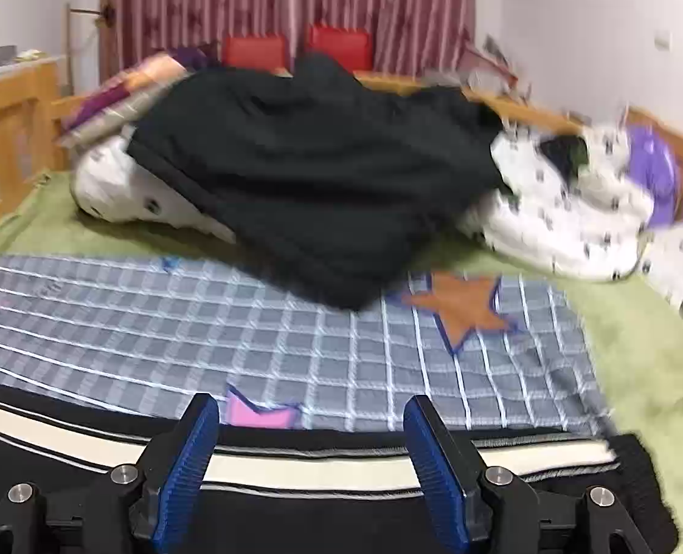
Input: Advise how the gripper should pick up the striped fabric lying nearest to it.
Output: Pinch a fold and lift gently.
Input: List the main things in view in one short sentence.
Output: A bed holds black clothing, a grey checked cloth with stars and white patterned bedding, with red chair backs and curtains behind it.
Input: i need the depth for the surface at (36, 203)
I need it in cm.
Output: 75.4
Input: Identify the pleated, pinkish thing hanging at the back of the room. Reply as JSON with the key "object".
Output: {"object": "curtain"}
